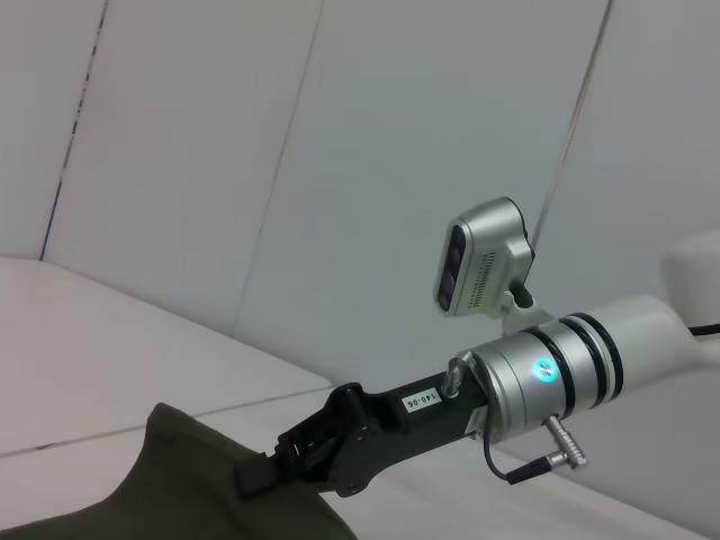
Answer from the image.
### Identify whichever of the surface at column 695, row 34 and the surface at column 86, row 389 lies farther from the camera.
The surface at column 695, row 34.

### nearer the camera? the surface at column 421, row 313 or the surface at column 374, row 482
The surface at column 374, row 482.

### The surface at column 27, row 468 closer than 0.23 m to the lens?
No.

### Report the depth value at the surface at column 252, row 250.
About 0.987 m.

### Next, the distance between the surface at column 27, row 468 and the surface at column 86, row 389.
About 0.174 m.

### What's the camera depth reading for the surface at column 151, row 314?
About 0.986 m.

